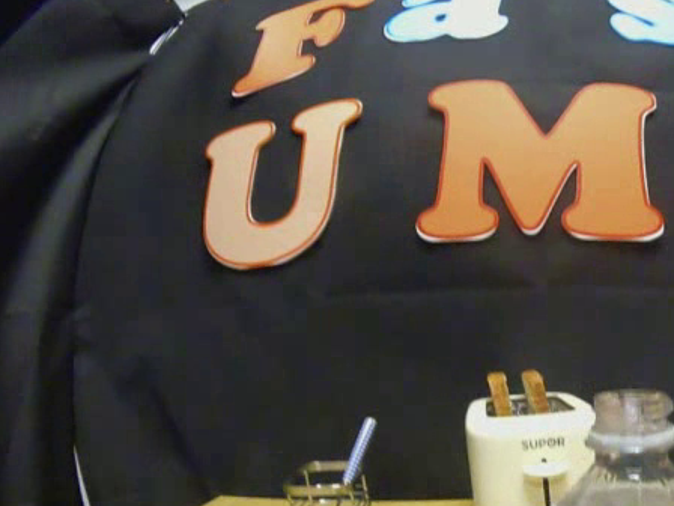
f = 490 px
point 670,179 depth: 59.1 centimetres
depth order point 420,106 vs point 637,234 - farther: point 420,106
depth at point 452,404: 61.7 centimetres
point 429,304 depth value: 65.5 centimetres
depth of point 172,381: 81.5 centimetres
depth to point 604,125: 64.1 centimetres
